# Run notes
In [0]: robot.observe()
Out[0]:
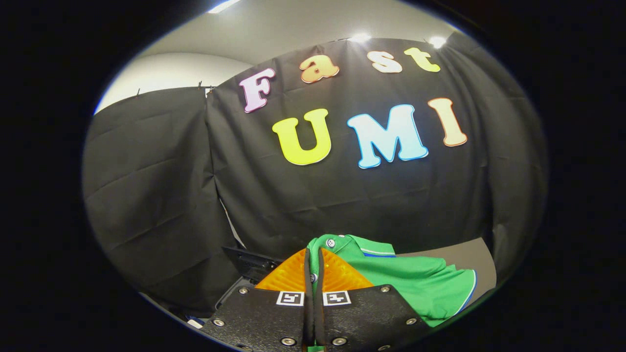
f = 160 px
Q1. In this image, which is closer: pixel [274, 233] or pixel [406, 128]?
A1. Pixel [406, 128].

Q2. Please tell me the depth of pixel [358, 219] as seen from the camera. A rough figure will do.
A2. 0.84m.

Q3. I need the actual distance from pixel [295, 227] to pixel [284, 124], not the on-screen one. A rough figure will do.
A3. 0.70m.

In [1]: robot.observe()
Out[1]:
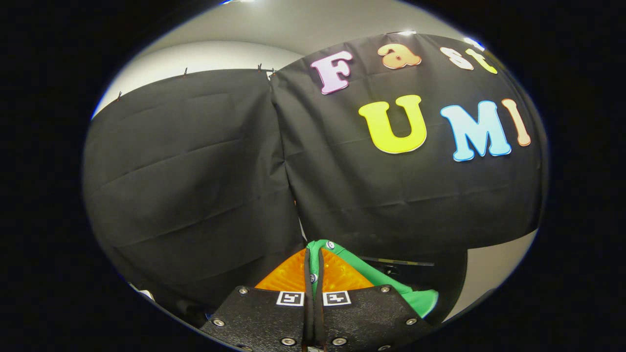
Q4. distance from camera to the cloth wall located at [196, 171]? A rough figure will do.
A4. 0.60m.

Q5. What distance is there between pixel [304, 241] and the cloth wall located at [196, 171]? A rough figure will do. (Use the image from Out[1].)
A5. 0.75m.

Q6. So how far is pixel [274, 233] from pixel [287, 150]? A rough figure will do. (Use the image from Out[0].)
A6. 0.59m.

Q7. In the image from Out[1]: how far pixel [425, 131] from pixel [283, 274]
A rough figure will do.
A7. 0.83m.

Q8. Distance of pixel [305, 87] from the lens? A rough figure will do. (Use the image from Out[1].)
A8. 0.84m.

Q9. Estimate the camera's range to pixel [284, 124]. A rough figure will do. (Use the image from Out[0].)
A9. 0.85m.

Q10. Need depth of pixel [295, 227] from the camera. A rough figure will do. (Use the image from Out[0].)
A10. 0.93m.

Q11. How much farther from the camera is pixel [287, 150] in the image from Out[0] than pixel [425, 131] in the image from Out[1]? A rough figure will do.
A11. 0.27m.

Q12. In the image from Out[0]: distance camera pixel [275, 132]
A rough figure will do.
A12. 0.87m.

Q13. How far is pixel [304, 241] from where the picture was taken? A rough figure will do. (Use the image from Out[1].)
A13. 0.91m.

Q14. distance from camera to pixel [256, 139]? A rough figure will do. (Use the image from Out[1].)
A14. 0.84m.

